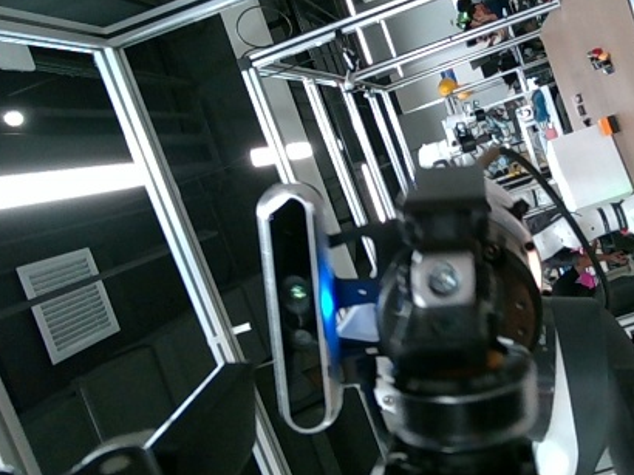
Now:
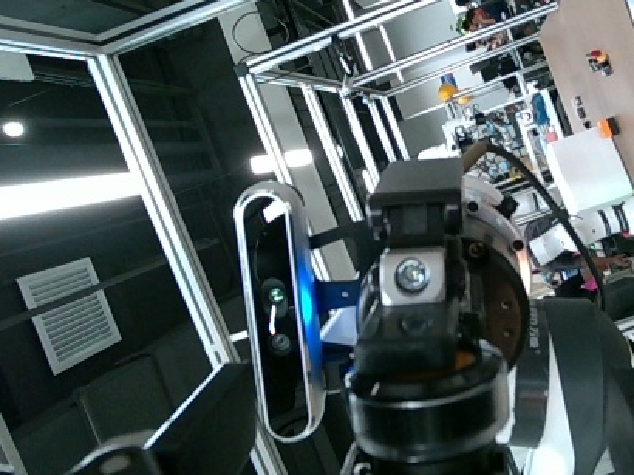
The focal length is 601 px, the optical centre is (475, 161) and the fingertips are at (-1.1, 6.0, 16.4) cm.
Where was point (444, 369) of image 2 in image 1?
[477, 367]
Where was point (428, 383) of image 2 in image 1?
[462, 380]
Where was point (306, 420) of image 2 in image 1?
[322, 412]
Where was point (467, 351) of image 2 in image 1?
[497, 351]
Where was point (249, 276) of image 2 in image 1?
[273, 273]
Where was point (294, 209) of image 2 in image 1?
[317, 210]
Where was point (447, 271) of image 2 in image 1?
[476, 275]
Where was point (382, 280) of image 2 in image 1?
[415, 283]
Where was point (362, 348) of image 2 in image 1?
[402, 347]
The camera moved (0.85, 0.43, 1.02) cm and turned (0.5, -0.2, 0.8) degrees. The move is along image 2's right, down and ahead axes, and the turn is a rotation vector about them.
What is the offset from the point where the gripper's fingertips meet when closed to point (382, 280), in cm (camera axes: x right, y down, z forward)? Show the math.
Same point in image 1: (415, 283)
Lens distortion: small
Corrected for the turn = (415, 283) rotated by (-0.5, 0.2, -0.8) degrees = (419, 289)
Parallax in x = 419 - 382 = 37 px
Pixels from centre = 419 - 475 = -56 px
Depth = (focal length * move right - pixels from centre * move ahead) / parallax = (601 * 0.85 - (-56) * 1.02) / 37 = (510.85 - (-57.12)) / 37 = 567.97 / 37 = 15.4 cm
Right of the camera = (x - centre x) * depth / focal length = (382 - 475) * 15.4 / 601 = -2.4 cm
Down from the camera = (y - centre y) * depth / focal length = (280 - 161) * 15.4 / 601 = 3.0 cm
From the fingertips = (right, down, depth) - fingertips = (-2.4, 3.0, 15.4) - (-1.1, 6.0, 16.4) = (-1.3, -3.0, -1.0) cm
If I closed now, would that point be between the fingertips? no
